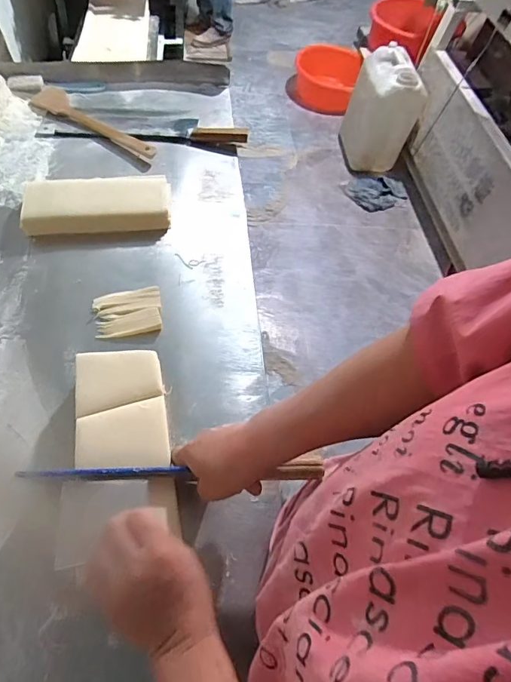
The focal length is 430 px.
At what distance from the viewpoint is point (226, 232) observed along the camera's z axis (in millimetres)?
802

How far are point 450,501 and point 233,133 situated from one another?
0.923 metres

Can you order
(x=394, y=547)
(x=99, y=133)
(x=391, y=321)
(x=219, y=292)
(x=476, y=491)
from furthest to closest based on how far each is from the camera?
1. (x=391, y=321)
2. (x=99, y=133)
3. (x=219, y=292)
4. (x=394, y=547)
5. (x=476, y=491)

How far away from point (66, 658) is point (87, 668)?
0.024 metres

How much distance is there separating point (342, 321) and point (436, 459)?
5.443ft

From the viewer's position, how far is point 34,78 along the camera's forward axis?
3.018ft

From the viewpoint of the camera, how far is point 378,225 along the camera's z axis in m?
2.308

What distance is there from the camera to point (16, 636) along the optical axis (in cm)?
42.6

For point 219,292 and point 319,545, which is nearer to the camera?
point 319,545

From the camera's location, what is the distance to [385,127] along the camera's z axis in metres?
2.399

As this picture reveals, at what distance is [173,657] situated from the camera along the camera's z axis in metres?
0.322

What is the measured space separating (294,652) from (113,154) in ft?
2.967

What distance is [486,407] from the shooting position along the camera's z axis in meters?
0.250

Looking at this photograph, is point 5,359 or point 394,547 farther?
point 5,359

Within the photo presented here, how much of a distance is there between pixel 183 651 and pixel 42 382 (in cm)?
39.4

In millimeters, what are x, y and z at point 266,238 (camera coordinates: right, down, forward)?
(16, -507, 2101)

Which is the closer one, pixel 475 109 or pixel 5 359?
pixel 5 359

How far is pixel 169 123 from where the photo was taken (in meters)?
0.953

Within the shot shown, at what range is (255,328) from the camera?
27.22 inches

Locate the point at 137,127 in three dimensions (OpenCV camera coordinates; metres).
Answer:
(-0.275, -0.484, 0.909)

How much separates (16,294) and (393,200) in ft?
7.215

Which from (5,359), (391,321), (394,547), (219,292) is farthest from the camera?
(391,321)

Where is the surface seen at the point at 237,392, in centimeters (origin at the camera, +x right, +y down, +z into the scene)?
(-3.7, 7.1, 61.9)
